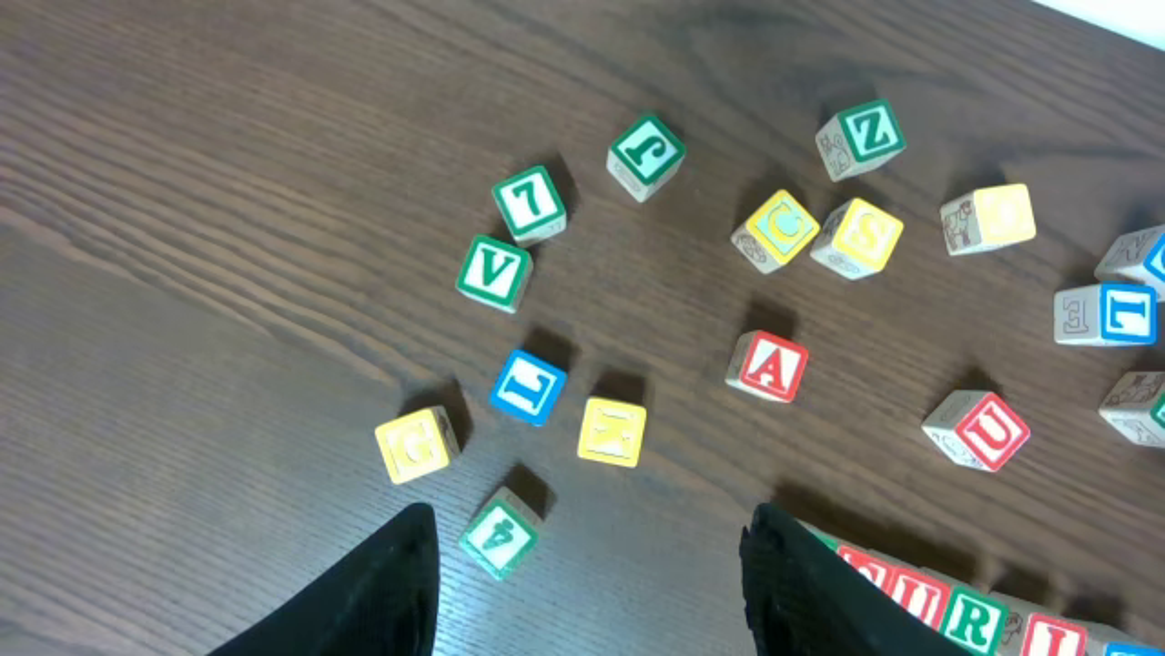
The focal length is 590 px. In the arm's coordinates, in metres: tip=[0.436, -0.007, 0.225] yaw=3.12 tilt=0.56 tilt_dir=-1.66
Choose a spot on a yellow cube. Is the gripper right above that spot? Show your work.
Yellow cube: pixel (612, 420)
Where the gripper would land: (565, 434)
Offset right in the image ≈ 0.023 m
Offset up in the image ≈ 0.009 m
Image right, in the arm's axes = (cos(yaw), sin(yaw)) = (cos(3.12), sin(3.12)) = (-1.000, 0.022)
Image up, in the arm's axes = (-sin(yaw), cos(yaw)) = (-0.022, -1.000)
Move = offset right × image right + offset up × image up = 0.023 × (-1.000, 0.022) + 0.009 × (-0.022, -1.000) = (-0.023, -0.008) m
Goal = tip + move = (0.436, -0.007) + (-0.023, -0.008) = (0.413, -0.015) m
Distance to move = √((-0.023)² + (-0.008)²) = 0.024 m
Lined up (within 0.02 m)? 0.024 ≥ 0.02, so no
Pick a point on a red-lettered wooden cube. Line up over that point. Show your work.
Red-lettered wooden cube: pixel (767, 367)
Where the gripper would land: (565, 434)
Offset right in the image ≈ 0.101 m
Offset up in the image ≈ 0.036 m
Image right, in the arm's axes = (cos(yaw), sin(yaw)) = (cos(3.12), sin(3.12)) = (-1.000, 0.022)
Image up, in the arm's axes = (-sin(yaw), cos(yaw)) = (-0.022, -1.000)
Move = offset right × image right + offset up × image up = 0.101 × (-1.000, 0.022) + 0.036 × (-0.022, -1.000) = (-0.102, -0.034) m
Goal = tip + move = (0.436, -0.007) + (-0.102, -0.034) = (0.334, -0.041) m
Distance to move = √((-0.102)² + (-0.034)²) = 0.108 m
Lined up already (within 0.02 m)? 0.108 ≥ 0.02, so no
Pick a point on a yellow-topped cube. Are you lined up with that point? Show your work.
Yellow-topped cube: pixel (778, 230)
Where the gripper would land: (565, 434)
Offset right in the image ≈ 0.108 m
Offset up in the image ≈ 0.106 m
Image right, in the arm's axes = (cos(yaw), sin(yaw)) = (cos(3.12), sin(3.12)) = (-1.000, 0.022)
Image up, in the arm's axes = (-sin(yaw), cos(yaw)) = (-0.022, -1.000)
Move = offset right × image right + offset up × image up = 0.108 × (-1.000, 0.022) + 0.106 × (-0.022, -1.000) = (-0.110, -0.104) m
Goal = tip + move = (0.436, -0.007) + (-0.110, -0.104) = (0.326, -0.111) m
Distance to move = √((-0.110)² + (-0.104)²) = 0.151 m
Lined up (within 0.02 m)? 0.151 ≥ 0.02, so no
